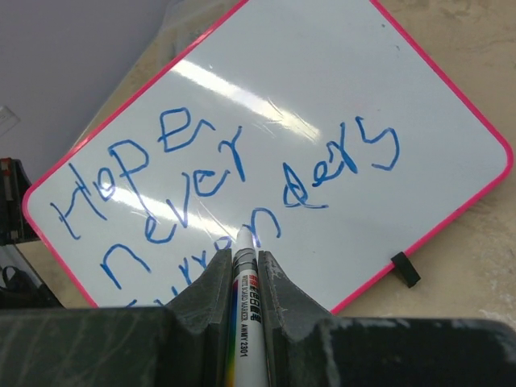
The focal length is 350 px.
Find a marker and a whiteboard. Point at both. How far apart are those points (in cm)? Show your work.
Marker: pixel (246, 356), depth ≈ 8.5 cm
Whiteboard: pixel (303, 133), depth ≈ 34.3 cm
Difference across the image ≈ 11.5 cm
Depth difference = 34.3 − 8.5 = 25.8 cm
Straight-line distance = √(difference across the image² + depth difference²) = √(11.5² + 25.8²) = 28.2 cm
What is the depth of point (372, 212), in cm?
33.4
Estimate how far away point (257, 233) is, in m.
0.345
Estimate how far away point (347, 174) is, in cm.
33.8
